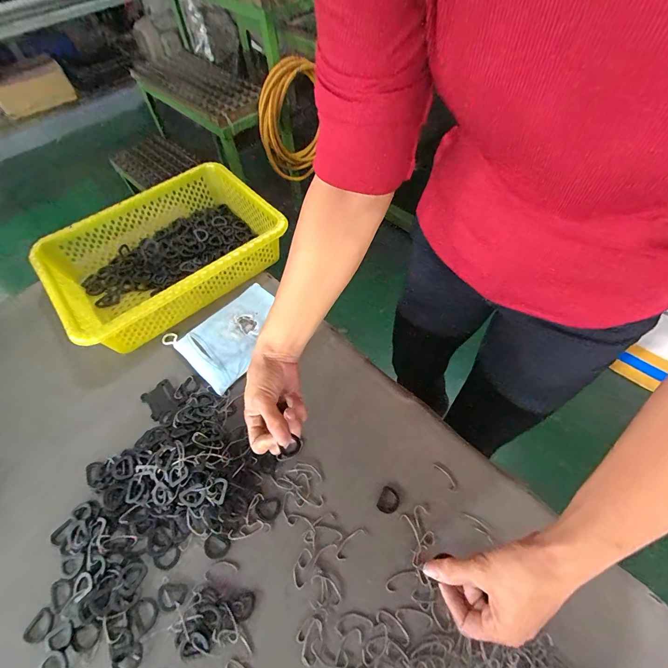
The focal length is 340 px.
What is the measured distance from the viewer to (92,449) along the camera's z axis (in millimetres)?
444

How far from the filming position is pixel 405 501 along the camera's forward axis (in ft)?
1.326

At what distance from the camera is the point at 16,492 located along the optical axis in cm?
43.0

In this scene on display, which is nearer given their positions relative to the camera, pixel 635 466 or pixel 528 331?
pixel 635 466

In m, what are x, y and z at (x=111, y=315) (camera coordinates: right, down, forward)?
(-0.377, -0.032, 0.572)

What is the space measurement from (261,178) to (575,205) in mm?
1485

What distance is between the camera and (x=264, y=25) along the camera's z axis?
3.624ft

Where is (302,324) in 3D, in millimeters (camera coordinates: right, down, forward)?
(-35, -10, 380)

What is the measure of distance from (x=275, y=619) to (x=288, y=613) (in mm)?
14

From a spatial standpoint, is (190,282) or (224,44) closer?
(190,282)

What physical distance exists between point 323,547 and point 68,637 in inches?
10.89

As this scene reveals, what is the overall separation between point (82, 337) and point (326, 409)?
338 millimetres

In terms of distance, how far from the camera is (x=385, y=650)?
0.336 m

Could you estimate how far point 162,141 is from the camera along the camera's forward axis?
5.817 feet

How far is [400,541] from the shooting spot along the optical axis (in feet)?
1.251

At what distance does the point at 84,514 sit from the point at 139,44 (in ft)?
8.494

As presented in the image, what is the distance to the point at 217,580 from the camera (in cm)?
37.3

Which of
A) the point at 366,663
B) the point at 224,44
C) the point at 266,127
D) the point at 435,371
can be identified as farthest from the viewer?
the point at 224,44

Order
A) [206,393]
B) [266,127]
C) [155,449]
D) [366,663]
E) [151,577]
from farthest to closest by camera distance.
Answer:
1. [266,127]
2. [206,393]
3. [155,449]
4. [151,577]
5. [366,663]

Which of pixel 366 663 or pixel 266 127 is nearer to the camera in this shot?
pixel 366 663

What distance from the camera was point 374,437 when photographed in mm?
448

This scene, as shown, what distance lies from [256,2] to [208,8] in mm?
1196

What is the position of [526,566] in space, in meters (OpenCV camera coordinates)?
(0.146, 0.176, 0.256)
